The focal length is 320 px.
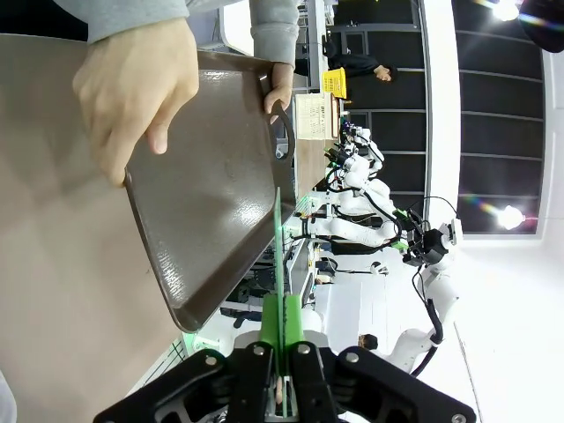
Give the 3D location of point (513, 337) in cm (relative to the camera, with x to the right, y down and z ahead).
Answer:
(272.2, 145.4, 285.4)

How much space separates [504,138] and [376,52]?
2716mm

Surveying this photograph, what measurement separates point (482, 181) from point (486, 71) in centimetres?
196.0

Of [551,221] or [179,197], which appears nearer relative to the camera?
[179,197]

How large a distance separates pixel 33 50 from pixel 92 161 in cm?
19.7

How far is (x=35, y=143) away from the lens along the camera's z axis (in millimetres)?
311

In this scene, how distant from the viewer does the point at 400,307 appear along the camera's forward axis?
3773mm

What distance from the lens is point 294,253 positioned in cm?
214.5

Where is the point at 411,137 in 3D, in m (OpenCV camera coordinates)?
(2.267, -1.347, 5.186)

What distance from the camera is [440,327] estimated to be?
30.41 inches

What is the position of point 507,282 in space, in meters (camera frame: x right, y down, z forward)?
(3.302, 1.006, 3.797)

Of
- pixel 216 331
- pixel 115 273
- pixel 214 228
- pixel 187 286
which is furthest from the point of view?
pixel 216 331

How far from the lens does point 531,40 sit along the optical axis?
12.075 ft

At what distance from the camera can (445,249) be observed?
0.760 meters

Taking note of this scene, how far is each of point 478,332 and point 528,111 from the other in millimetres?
3949

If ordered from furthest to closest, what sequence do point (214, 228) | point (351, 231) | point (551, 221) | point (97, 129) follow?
point (551, 221), point (351, 231), point (214, 228), point (97, 129)

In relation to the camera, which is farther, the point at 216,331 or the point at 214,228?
the point at 216,331

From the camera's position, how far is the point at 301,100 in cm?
164.4

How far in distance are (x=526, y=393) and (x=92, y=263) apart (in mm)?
3597

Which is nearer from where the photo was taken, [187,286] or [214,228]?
[187,286]

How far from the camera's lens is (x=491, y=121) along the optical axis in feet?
14.805

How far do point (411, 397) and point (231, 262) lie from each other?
0.374m

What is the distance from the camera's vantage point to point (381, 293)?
13.403 feet
